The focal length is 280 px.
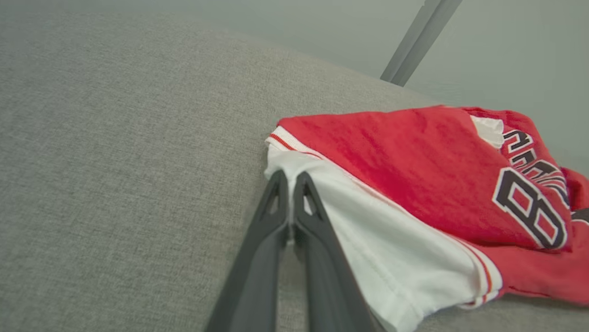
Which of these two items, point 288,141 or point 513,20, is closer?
point 288,141

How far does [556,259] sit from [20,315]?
0.994 ft

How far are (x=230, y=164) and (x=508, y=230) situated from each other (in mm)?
182

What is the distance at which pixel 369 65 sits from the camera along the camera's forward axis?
676 mm

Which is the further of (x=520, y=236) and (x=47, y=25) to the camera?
(x=47, y=25)

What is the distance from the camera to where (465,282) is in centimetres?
15.0

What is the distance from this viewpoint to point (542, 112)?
0.736 metres

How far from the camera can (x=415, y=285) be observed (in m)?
0.142

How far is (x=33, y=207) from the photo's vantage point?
0.126m

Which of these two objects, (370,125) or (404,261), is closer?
(404,261)

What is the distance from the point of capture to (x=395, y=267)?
0.469 ft

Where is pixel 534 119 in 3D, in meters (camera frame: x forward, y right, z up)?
(0.751, 0.645, 0.126)

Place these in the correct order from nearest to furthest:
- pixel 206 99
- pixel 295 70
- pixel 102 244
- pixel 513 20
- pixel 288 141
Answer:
pixel 102 244
pixel 288 141
pixel 206 99
pixel 295 70
pixel 513 20

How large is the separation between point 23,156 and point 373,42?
66.0 cm

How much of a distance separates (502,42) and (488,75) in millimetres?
80

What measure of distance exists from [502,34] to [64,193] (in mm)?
815

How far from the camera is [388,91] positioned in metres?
0.354

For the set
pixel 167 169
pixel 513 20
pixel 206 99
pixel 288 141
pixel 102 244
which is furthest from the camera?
pixel 513 20

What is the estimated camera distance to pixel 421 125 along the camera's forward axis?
20.9cm

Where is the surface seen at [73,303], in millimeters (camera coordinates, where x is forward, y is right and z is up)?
(109, -94, -59)

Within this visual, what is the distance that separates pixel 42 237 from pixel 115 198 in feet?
0.118

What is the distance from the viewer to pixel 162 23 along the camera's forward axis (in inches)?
11.64

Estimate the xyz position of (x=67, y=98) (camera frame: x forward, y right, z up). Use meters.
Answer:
(0.176, -0.155, 0.046)
